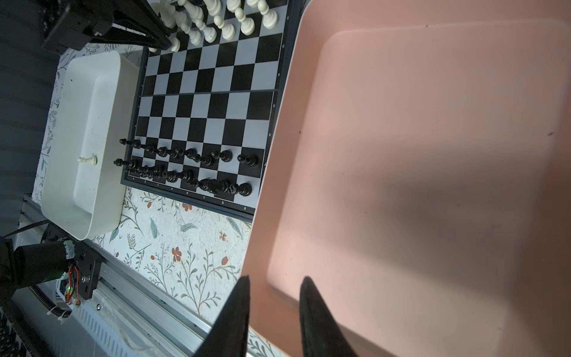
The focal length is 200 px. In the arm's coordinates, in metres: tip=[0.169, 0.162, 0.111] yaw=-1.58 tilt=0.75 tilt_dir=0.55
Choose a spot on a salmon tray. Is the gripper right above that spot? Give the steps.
Salmon tray: at (433, 155)
Spot straight below the gripper: (321, 248)
Offset right in the image: about 0.089 m
Offset up in the image: about 0.071 m
Image right, in the arm's axes = (cos(yaw), sin(yaw)) = (cos(-1.58), sin(-1.58)) = (-0.009, -1.000)
Image up, in the arm's axes = (-sin(yaw), cos(yaw)) = (1.000, -0.009)
Move = offset right * image right + offset up * image up = 0.089 * (-0.009, -1.000) + 0.071 * (1.000, -0.009) = (0.070, -0.090) m
New position = tip + move = (0.169, 0.162) + (0.070, -0.090) = (0.239, 0.072) m
Length of the move = sqrt(0.070^2 + (-0.090)^2) = 0.114 m
Lined up (within 0.02 m)? 0.114 >= 0.02, so no
